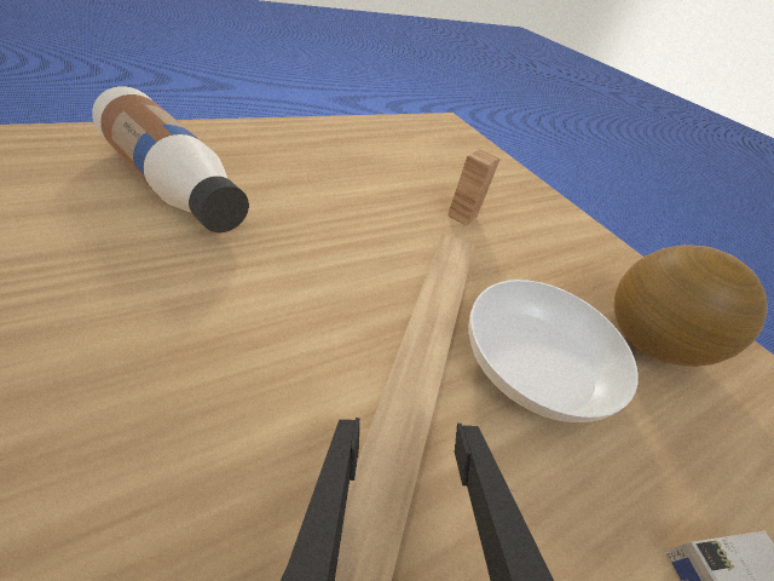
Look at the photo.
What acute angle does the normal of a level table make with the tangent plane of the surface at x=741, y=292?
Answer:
around 57 degrees
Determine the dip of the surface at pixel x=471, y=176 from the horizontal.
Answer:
around 90 degrees
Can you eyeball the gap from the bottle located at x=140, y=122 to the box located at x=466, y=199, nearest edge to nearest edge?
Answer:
around 0.145 meters
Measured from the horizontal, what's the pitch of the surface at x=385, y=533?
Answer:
around 0 degrees
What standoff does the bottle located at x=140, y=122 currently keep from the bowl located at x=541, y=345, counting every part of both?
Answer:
around 0.145 meters
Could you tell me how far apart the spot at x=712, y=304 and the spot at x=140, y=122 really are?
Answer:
around 0.331 meters
